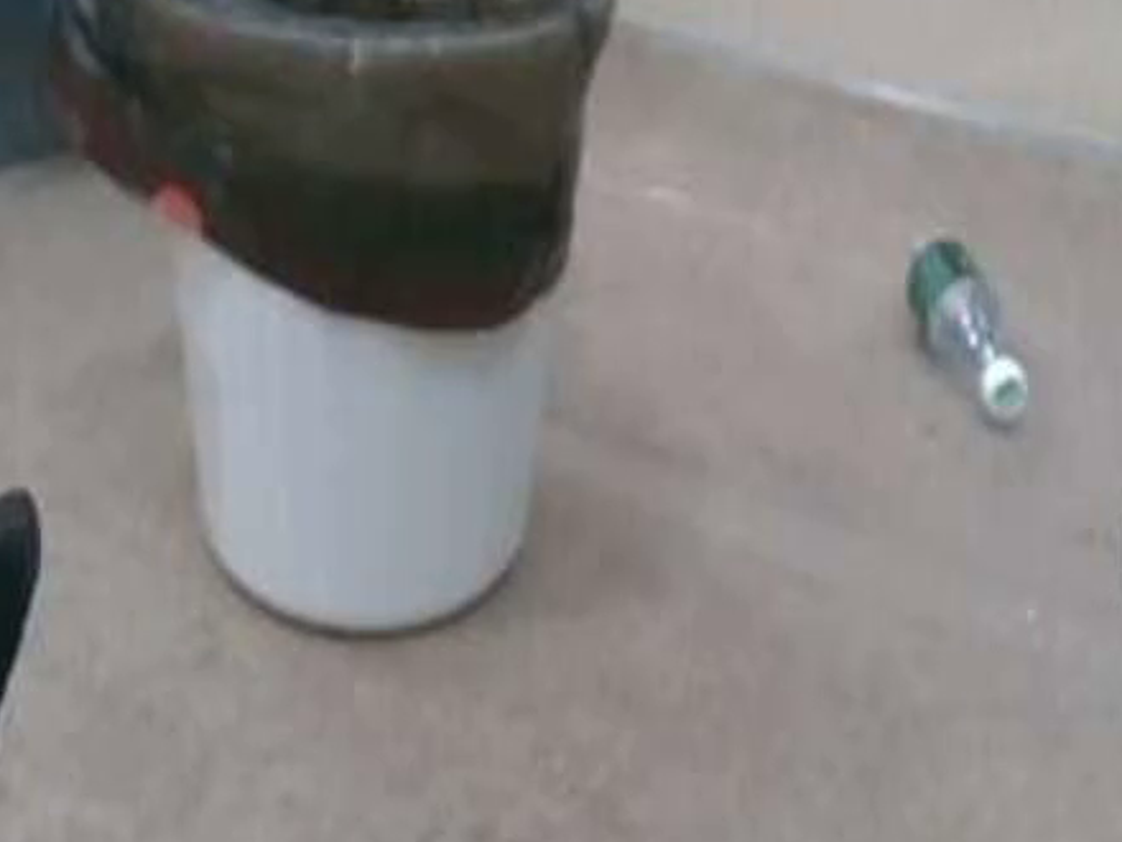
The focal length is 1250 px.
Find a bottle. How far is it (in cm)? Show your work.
Position in the image: (949, 287)
Edge pixels: (928, 242), (1002, 424)
Size in the image = √((1002 − 928)² + (424 − 242)²) = 196 px
Actual size ≈ 14.6 cm
Distance from the camera = focal length × actual size / size in the image = 1250 × 14.6 / 196 = 93.1 cm
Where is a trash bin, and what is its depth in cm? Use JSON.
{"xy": [337, 82], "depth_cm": 55.6}
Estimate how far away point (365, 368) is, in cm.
63.0
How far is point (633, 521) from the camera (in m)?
0.80
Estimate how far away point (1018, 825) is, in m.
0.63
